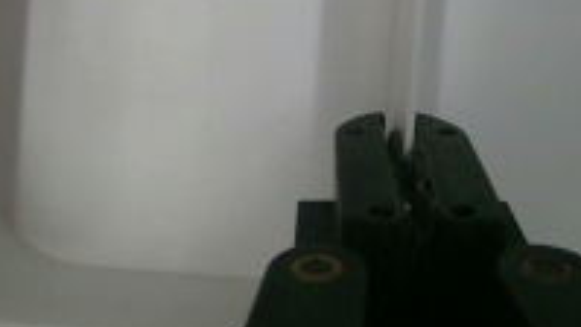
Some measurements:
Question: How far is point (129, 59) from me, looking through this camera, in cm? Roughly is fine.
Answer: About 12cm

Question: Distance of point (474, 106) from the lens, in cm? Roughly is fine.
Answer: About 12cm

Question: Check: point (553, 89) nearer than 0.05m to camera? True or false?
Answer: False

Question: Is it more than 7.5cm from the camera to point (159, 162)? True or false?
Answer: True

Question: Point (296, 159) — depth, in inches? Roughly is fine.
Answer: About 5in

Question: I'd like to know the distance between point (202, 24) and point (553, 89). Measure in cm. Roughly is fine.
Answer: About 7cm

